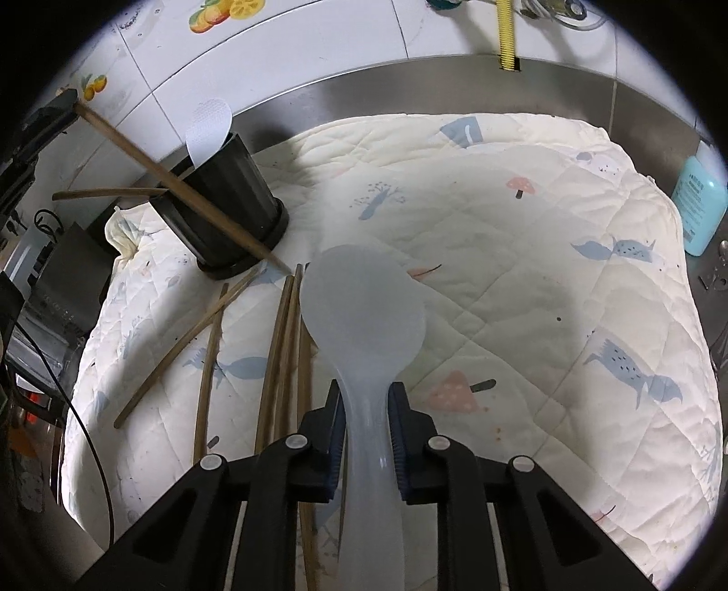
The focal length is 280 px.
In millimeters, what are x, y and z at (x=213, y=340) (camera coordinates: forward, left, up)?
(212, 130, -23)

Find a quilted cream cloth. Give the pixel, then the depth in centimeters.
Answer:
[523, 255], 17.7 centimeters

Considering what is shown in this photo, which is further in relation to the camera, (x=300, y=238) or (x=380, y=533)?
(x=300, y=238)

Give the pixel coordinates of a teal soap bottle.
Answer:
(694, 209)

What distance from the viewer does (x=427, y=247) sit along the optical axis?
0.668ft

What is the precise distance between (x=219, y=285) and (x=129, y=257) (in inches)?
13.19

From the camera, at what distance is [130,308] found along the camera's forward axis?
0.953ft

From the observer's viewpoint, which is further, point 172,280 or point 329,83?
point 172,280

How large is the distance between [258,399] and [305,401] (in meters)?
0.039

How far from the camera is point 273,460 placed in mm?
70

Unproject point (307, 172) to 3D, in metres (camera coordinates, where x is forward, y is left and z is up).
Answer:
(0.310, 0.072, 0.177)

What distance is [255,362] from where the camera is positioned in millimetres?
189

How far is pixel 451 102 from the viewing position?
25.2 centimetres

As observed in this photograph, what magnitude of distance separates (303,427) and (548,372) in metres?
0.132

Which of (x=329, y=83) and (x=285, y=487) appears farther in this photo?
(x=329, y=83)

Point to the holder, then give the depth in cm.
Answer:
(241, 186), 20.5 cm

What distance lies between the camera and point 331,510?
4.86 inches

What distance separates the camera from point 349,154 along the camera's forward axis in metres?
0.292

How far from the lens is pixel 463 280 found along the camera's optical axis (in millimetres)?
180

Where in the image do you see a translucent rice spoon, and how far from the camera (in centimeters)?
(364,314), 14.1 centimeters

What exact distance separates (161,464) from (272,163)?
0.361 meters
